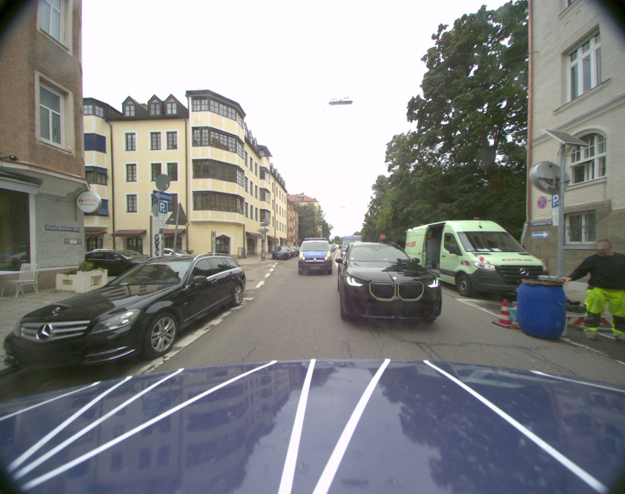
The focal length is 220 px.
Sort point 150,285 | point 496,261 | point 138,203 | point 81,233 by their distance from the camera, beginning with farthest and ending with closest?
point 138,203, point 81,233, point 496,261, point 150,285

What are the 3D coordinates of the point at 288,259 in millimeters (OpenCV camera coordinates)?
(-2878, 1522, 27026)

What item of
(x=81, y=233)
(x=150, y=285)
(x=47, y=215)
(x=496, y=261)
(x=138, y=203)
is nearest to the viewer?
(x=150, y=285)

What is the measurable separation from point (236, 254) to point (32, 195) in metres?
17.5

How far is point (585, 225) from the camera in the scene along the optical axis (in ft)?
28.7

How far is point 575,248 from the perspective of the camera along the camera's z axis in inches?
355

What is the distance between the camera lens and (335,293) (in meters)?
7.87

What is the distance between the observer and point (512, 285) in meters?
5.79

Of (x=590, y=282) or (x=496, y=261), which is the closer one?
(x=590, y=282)

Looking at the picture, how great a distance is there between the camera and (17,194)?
641 centimetres

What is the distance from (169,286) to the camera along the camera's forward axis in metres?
5.09

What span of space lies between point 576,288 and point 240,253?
2457 cm

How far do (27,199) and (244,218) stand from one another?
739 inches

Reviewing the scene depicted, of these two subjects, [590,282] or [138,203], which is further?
[138,203]

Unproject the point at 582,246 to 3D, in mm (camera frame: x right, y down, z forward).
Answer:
(10875, -23, 8803)

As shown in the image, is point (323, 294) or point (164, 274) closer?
point (164, 274)

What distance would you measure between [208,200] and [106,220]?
11028mm

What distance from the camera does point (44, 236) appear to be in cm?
729

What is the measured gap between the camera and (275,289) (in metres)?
8.96

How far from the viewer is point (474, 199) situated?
20.6 meters

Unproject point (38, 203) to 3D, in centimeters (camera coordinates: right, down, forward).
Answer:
(-883, -139, 717)

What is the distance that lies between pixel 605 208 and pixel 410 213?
1515 cm

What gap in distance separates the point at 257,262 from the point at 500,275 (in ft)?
65.7
